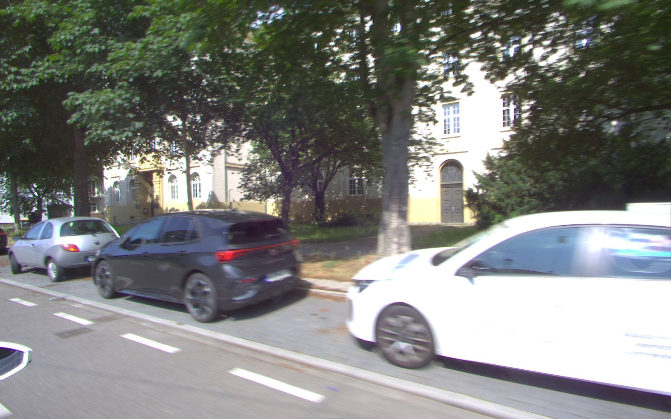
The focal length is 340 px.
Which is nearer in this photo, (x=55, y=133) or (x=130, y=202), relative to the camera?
(x=55, y=133)

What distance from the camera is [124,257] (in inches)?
230

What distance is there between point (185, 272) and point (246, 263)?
95cm

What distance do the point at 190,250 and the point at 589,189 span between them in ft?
54.4

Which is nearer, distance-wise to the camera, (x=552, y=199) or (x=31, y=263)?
(x=31, y=263)

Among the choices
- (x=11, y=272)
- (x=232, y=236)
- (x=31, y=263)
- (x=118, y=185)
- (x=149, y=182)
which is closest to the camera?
(x=232, y=236)

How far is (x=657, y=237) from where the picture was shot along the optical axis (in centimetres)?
259

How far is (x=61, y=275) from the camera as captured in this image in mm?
7874

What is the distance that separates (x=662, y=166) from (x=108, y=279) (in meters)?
19.0

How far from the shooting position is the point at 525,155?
11.4 metres

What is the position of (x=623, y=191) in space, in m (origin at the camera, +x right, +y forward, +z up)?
(12.20, 14.54, 1.00)

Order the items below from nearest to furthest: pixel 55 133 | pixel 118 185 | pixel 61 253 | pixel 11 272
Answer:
pixel 61 253 < pixel 11 272 < pixel 55 133 < pixel 118 185

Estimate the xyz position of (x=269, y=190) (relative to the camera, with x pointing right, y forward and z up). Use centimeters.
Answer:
(-515, 2658, 188)

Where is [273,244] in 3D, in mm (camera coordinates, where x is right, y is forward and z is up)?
(-937, 5171, -416)

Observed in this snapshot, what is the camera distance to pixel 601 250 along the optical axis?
2649mm

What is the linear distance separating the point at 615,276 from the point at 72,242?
988 centimetres

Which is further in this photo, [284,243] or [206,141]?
[206,141]

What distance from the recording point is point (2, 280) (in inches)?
326

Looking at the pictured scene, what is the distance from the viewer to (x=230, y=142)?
16265 millimetres

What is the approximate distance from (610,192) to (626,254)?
661 inches

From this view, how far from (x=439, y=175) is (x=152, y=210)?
27867mm

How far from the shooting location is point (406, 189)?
24.4 feet

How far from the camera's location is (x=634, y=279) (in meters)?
2.48
